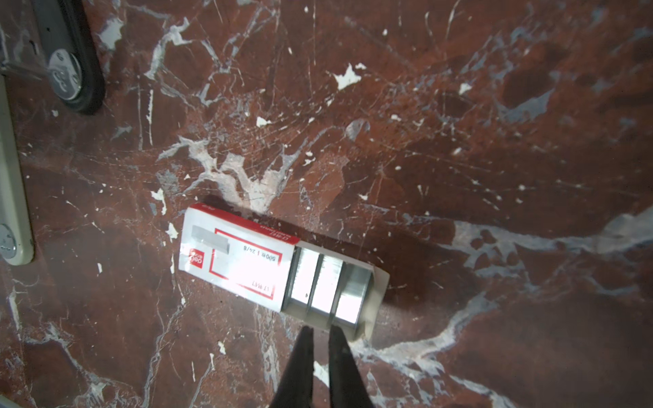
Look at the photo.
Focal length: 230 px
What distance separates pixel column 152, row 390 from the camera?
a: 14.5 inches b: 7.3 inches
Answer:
b
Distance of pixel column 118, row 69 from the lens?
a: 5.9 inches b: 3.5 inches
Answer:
a
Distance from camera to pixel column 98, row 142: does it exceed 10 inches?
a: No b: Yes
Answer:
a
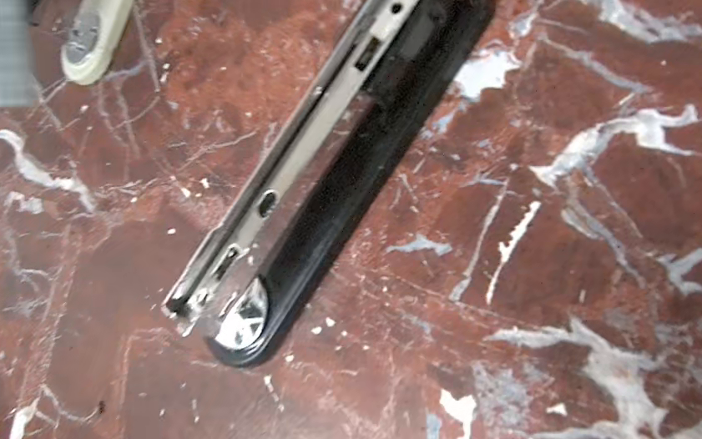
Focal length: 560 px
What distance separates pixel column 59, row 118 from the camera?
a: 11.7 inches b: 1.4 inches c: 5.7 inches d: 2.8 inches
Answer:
a
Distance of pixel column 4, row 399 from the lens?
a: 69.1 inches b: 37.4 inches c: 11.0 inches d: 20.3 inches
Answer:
c
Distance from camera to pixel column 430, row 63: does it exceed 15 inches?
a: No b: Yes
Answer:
a
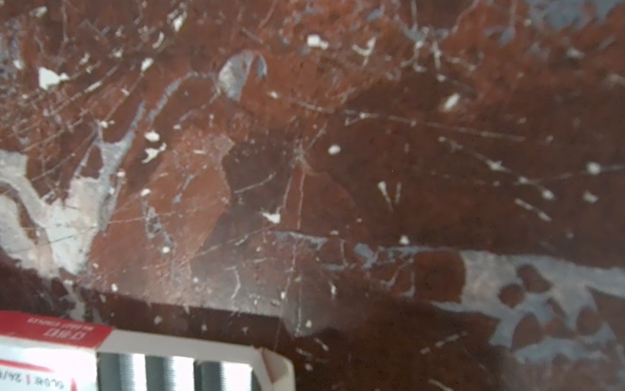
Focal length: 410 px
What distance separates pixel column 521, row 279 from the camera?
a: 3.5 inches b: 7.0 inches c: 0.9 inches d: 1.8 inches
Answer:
a
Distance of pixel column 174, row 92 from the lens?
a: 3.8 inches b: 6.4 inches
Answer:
a
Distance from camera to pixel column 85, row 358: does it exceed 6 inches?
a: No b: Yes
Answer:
a
